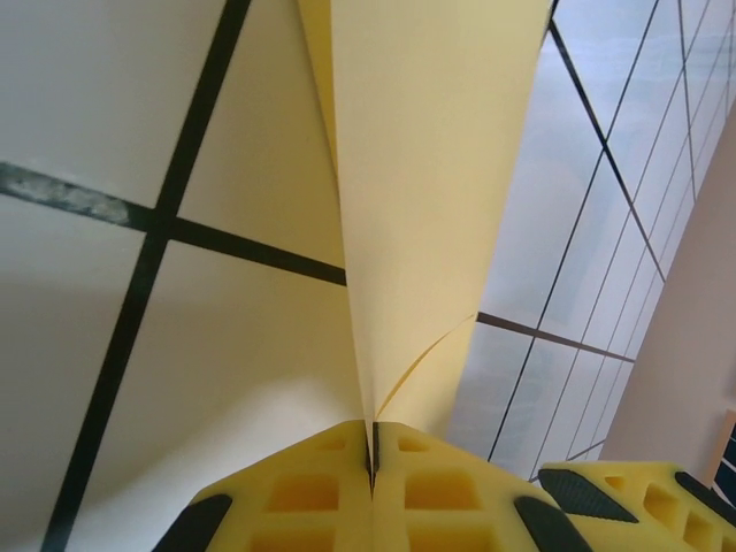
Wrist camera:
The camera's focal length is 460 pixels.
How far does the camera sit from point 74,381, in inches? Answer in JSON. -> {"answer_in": 3}
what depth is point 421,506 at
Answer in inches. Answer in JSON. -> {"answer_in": 3}
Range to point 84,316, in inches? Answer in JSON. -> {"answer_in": 3}
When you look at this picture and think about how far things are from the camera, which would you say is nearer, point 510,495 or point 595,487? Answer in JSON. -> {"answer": "point 510,495"}
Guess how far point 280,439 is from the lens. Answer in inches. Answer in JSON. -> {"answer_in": 4}
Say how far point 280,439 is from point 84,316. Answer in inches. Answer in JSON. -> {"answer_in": 2}
